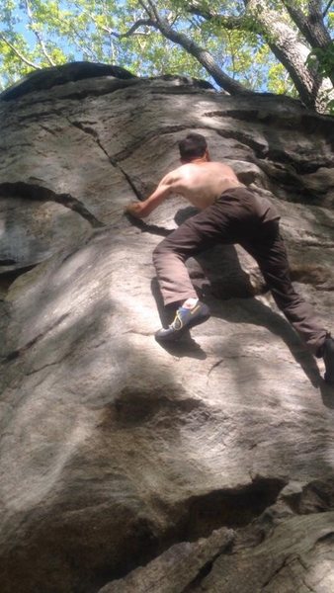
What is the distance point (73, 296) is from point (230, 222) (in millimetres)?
1673

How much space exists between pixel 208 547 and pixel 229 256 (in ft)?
10.6

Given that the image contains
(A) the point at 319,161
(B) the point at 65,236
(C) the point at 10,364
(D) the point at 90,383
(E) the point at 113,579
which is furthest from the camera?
(A) the point at 319,161

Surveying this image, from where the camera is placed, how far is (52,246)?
7.51m

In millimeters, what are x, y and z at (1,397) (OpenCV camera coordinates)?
(-1471, 900, 5559)

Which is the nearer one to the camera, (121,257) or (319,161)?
(121,257)

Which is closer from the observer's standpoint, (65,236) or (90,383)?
(90,383)

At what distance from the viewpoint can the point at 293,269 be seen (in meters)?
6.57

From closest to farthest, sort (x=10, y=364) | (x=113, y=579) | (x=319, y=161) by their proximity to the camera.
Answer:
1. (x=113, y=579)
2. (x=10, y=364)
3. (x=319, y=161)

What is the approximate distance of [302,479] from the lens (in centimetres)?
427

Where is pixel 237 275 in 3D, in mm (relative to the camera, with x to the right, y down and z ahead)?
(697, -210, 6168)

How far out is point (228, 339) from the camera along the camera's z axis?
17.6 feet

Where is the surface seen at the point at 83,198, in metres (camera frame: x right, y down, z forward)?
(-1.07, -1.26, 8.00)

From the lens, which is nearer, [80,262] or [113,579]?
[113,579]

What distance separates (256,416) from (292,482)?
57 cm

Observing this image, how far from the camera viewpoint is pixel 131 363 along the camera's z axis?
4766mm

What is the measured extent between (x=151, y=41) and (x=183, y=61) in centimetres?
168

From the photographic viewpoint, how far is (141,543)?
412 centimetres

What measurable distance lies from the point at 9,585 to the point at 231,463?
5.54ft

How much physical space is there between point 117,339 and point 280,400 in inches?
53.8

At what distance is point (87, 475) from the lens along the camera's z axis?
417 cm

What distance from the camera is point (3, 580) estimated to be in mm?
4145

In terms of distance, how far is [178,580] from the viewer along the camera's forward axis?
359 centimetres
